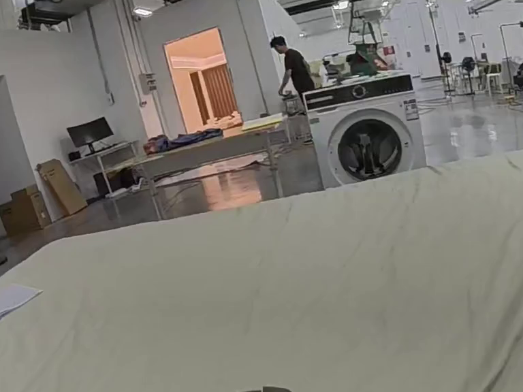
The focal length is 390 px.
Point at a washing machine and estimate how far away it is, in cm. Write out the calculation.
Pixel: (364, 121)
Endpoints: (313, 138), (419, 116)
Size in the image = √((419 - 313)² + (138 - 116)²) = 108 px
Actual size ≈ 58.6 cm
Depth = focal length × actual size / size in the image = 390 × 58.6 / 108 = 211.6 cm
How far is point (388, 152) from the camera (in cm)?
208.0
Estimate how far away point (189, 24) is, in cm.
646.7
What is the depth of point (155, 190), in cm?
237.3
